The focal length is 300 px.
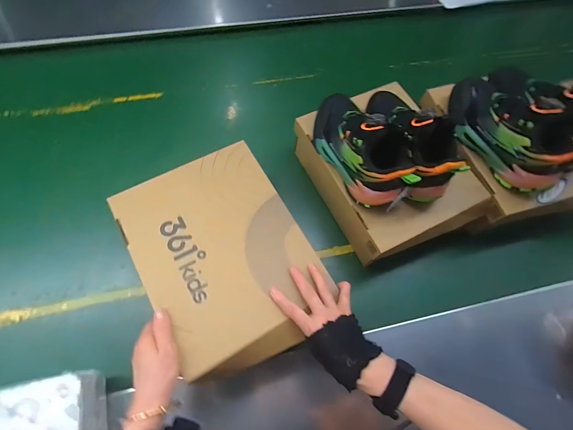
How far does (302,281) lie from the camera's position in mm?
434

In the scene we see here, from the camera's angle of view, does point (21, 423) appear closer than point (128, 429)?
No

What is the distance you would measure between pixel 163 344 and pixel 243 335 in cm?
10.4

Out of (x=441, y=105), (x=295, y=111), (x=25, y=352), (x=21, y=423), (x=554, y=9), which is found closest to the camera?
(x=21, y=423)

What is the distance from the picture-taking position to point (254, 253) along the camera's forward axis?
1.495 feet

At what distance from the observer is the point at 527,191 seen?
1.671 feet

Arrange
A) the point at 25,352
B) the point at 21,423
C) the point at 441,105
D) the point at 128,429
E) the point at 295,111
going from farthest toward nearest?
the point at 295,111 > the point at 441,105 > the point at 25,352 > the point at 21,423 > the point at 128,429

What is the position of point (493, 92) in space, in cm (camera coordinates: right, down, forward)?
(37.0, -21.9, 53.8)

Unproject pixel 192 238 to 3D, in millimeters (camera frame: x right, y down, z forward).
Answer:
(-141, 35, 452)

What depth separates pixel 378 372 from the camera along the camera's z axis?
1.176ft

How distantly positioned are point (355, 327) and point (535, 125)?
0.41 meters

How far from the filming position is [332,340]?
1.262ft

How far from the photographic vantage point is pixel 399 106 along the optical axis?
51.9cm

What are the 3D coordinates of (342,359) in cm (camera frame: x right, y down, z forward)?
(6.9, 17.9, 37.2)

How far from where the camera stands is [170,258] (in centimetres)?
43.2

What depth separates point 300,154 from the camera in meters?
0.65

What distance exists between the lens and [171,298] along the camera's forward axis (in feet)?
1.33

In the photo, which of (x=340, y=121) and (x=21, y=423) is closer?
(x=21, y=423)

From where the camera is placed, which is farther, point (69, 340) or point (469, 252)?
point (469, 252)

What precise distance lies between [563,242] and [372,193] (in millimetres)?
550

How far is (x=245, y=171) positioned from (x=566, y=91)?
0.54 meters

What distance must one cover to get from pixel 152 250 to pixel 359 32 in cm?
81.9

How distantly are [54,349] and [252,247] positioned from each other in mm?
370
